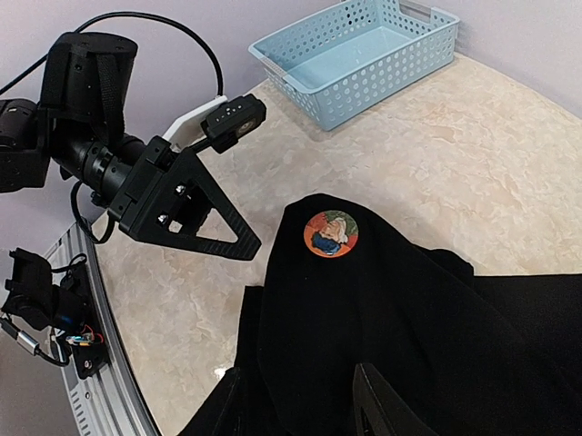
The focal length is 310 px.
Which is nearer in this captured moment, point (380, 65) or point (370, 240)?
point (370, 240)

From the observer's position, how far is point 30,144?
0.171m

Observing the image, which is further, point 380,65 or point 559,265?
point 380,65

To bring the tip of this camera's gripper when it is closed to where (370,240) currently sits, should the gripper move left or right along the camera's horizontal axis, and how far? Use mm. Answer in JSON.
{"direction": "right", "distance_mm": 60}

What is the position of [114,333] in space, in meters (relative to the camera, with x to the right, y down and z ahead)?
(-0.249, 0.161, 0.362)

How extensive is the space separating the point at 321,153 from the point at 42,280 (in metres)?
0.415

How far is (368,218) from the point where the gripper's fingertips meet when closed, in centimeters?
17.3

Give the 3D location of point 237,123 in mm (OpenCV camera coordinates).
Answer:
(-43, -74, 231)

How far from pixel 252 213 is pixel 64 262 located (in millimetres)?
401

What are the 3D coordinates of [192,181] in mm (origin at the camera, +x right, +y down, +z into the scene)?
(-63, -23, 186)

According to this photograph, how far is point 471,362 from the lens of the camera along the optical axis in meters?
0.221

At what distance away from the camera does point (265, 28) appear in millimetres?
514

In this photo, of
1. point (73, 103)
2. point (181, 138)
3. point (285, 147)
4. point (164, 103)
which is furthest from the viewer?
point (164, 103)

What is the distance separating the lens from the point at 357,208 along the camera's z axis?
0.833 feet

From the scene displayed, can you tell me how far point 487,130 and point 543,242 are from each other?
169mm

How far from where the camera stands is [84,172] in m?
0.202

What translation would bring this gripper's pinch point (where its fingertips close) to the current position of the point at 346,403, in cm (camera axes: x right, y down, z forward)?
(4.0, 9.1, 11.6)

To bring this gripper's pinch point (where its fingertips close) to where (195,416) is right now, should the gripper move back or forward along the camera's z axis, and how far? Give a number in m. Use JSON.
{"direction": "back", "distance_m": 0.028}

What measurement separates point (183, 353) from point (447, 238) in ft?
1.058

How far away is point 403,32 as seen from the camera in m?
0.491

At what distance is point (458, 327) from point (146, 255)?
40.1cm

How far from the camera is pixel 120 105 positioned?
0.191m

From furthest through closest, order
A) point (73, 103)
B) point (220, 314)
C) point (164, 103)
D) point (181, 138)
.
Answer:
point (164, 103) → point (220, 314) → point (181, 138) → point (73, 103)

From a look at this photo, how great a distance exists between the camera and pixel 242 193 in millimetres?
413

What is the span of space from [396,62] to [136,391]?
0.550 metres

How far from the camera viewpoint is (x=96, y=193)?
21.0 cm
